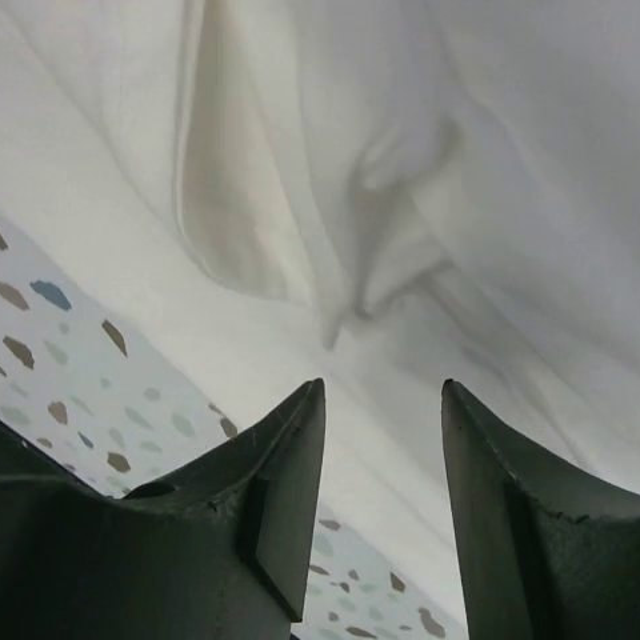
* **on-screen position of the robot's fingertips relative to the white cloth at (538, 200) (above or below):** Below.
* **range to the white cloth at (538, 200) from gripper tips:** 7 cm.
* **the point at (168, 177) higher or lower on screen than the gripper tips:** Higher.
